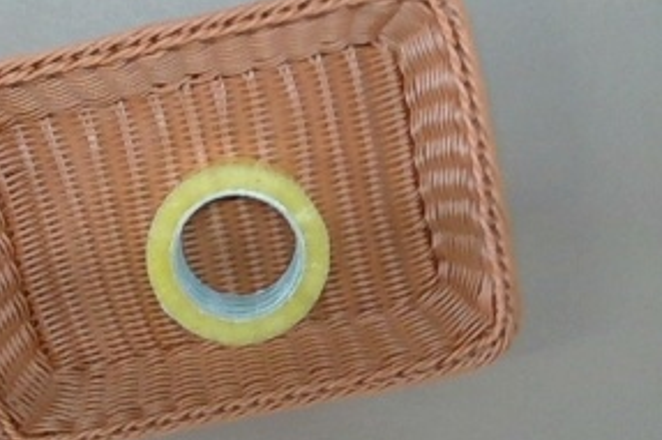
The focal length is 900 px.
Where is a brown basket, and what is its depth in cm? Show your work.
Location: (44, 160)
Edge pixels: (170, 23), (256, 412)
Size in pixels = √((256 − 170)² + (412 − 23)²) = 398 px
Actual size ≈ 24.2 cm
Distance = focal length × actual size / size in pixels = 900 × 24.2 / 398 = 54.7 cm
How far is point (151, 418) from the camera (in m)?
0.562
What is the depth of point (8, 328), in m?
0.586
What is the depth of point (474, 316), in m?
0.559
